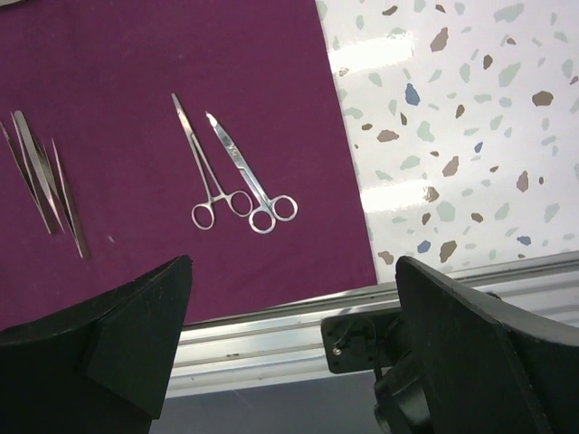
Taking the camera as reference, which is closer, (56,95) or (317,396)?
(56,95)

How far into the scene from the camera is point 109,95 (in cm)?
35.4

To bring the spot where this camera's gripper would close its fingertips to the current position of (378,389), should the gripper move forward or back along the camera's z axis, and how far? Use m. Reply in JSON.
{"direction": "forward", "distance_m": 0.151}

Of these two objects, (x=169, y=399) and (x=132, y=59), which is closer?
(x=132, y=59)

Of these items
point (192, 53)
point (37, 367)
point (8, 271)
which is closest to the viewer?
point (37, 367)

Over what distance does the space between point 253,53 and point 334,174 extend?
140 millimetres

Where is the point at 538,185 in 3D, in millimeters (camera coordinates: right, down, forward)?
(246, -37, 357)

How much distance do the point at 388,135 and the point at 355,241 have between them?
0.114 meters

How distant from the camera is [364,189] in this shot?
1.209 feet

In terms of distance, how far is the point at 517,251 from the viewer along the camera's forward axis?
1.236 feet

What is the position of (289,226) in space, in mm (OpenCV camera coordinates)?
(-7, 4, 380)

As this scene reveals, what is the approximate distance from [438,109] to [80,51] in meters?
0.354

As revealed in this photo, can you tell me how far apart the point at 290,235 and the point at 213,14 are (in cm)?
22.7

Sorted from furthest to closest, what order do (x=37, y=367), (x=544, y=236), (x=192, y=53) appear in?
(x=544, y=236)
(x=192, y=53)
(x=37, y=367)

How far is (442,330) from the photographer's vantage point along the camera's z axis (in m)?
0.102

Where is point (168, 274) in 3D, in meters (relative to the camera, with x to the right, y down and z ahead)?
(-0.045, 0.018, 0.124)

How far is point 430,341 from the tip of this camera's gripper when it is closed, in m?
0.061

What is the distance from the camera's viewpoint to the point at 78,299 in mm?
418

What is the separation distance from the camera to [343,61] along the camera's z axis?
33.7cm

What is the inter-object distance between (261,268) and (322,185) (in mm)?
114

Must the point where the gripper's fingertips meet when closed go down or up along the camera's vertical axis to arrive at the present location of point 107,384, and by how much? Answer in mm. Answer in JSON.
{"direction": "down", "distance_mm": 21}

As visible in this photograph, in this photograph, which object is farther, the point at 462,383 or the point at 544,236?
the point at 544,236

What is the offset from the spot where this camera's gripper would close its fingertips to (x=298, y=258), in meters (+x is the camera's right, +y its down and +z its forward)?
(0.004, 0.021, 0.240)

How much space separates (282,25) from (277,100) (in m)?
0.067

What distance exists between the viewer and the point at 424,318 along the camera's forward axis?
0.383 ft

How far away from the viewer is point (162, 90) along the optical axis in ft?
1.150

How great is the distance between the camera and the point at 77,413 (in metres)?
0.073
